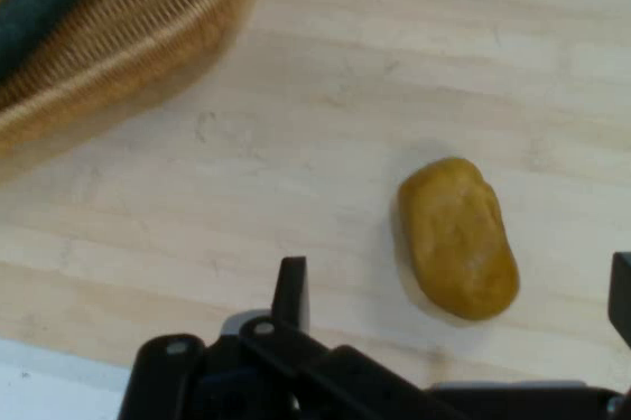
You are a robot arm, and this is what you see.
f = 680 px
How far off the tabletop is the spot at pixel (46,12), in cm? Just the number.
5.7
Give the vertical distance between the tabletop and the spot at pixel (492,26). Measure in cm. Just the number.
0.0
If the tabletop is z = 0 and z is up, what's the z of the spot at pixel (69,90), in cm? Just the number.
7.4
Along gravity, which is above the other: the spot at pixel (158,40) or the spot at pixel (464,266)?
spot at pixel (158,40)
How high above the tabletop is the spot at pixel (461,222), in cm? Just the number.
4.8
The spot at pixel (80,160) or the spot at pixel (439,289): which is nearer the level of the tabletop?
spot at pixel (80,160)
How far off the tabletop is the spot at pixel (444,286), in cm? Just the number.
4.3
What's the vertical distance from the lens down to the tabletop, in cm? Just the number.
41.5
